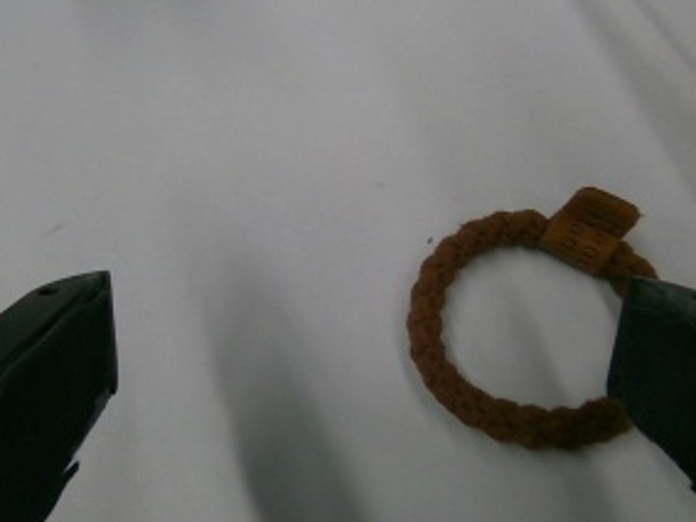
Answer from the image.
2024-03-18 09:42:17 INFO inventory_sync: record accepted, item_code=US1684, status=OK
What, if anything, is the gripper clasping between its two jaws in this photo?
Nothing; the jaws are apart

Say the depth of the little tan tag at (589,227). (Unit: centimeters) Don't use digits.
twelve centimetres

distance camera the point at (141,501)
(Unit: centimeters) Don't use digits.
twelve centimetres

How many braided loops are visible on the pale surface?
There is one braided loop.

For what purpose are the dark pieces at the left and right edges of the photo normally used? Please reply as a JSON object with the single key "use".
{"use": "gripping objects"}

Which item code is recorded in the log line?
US1684

